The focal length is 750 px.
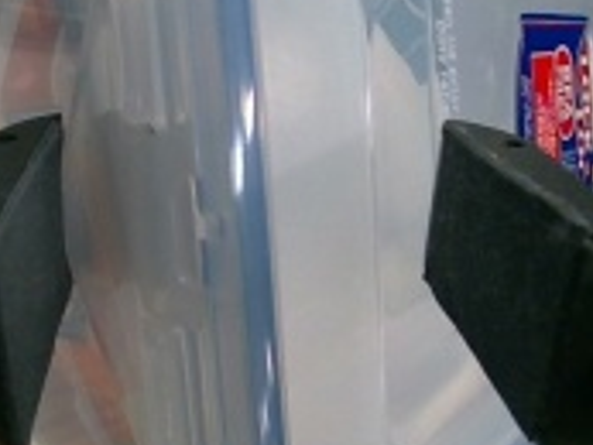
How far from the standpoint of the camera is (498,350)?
95 millimetres

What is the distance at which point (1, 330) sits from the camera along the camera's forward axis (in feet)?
0.25

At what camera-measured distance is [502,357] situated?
0.307 ft

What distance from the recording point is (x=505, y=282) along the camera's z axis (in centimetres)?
9.2

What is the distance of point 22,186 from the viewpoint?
86 millimetres

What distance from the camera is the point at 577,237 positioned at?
0.261 ft

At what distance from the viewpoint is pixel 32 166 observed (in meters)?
0.09

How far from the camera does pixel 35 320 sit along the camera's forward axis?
0.09 metres
